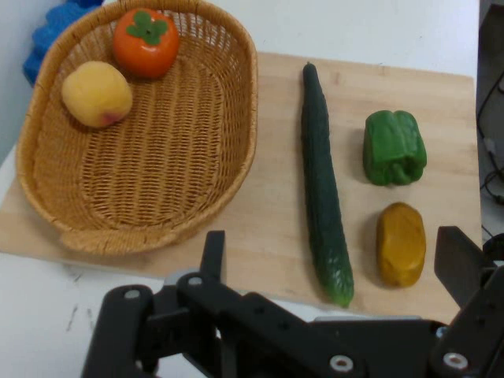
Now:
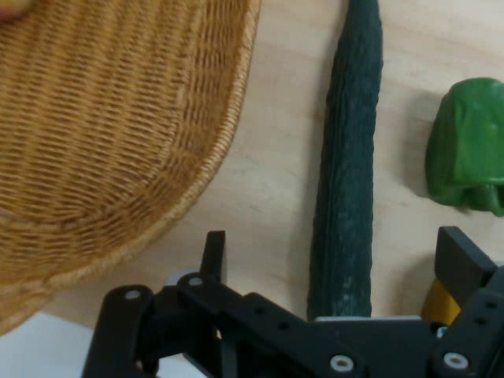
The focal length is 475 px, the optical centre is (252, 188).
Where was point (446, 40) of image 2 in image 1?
[363, 102]
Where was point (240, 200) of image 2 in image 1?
[261, 198]
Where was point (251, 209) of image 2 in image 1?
[269, 202]
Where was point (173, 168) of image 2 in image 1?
[220, 185]
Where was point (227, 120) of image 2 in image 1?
[250, 147]
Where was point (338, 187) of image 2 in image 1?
[315, 179]
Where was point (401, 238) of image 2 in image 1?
[356, 205]
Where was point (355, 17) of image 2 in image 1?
[309, 96]
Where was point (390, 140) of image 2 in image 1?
[341, 156]
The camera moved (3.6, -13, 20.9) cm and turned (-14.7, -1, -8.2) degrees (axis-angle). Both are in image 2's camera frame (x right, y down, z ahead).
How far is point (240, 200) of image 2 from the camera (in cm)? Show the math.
Same point in image 1: (261, 198)
Lens distortion: small
With the camera's turn undone = (261, 198) rotated by (14.7, 1, 8.2) degrees = (277, 76)
Shift in y = 76 - 200 = -124 px
Pixels from centre = 76 - 188 = -112 px
Depth = (focal length * move down - pixels from centre * move ahead) / shift = (475 * (-13) - (-112) * 20.9) / (-124) = (-6175 - (-2340.8)) / (-124) = -3834.2 / (-124) = 30.9 cm
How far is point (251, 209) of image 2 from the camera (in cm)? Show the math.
Same point in image 1: (269, 202)
Lens distortion: small
With the camera's turn undone = (269, 202) rotated by (14.7, 1, 8.2) degrees = (285, 82)
Shift in y = 82 - 209 = -127 px
Pixels from centre = 82 - 188 = -106 px
Depth = (focal length * move down - pixels from centre * move ahead) / shift = (475 * (-13) - (-106) * 20.9) / (-127) = (-6175 - (-2215.4)) / (-127) = -3959.6 / (-127) = 31.2 cm
